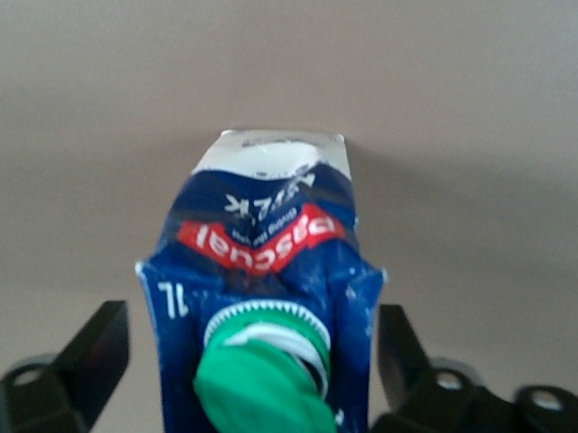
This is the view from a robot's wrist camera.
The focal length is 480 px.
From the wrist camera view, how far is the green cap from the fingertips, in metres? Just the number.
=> 0.063
